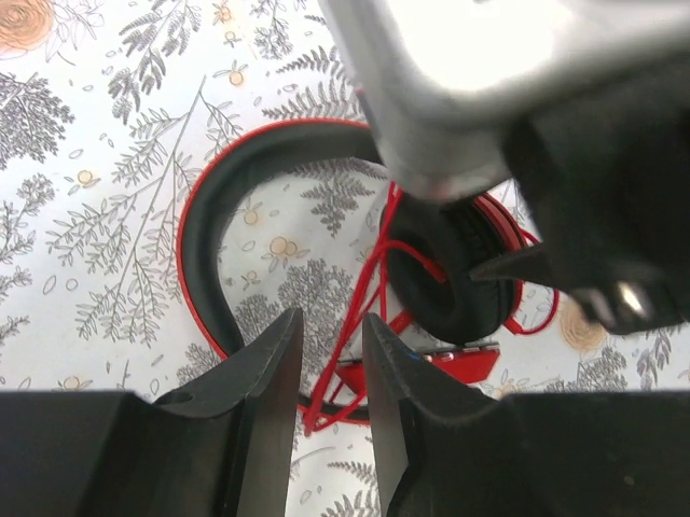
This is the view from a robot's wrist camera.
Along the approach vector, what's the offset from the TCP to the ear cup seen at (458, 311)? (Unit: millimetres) Roughly 37 millimetres.
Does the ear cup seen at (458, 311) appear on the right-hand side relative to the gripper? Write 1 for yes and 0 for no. 1
